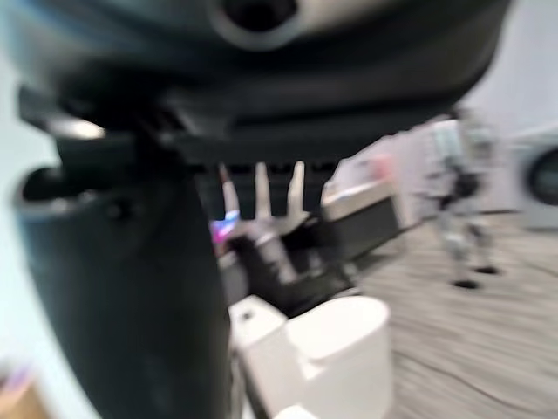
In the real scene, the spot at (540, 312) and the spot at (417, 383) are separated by 0.70 metres, point to point.
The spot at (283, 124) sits 0.06 metres from the camera.
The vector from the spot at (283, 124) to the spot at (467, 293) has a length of 1.95 metres.
